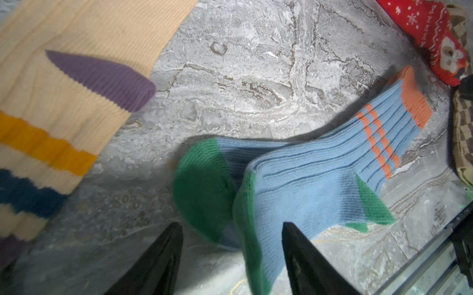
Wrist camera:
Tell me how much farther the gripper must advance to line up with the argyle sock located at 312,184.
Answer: 4.6 centimeters
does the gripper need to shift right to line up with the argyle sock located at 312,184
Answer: yes
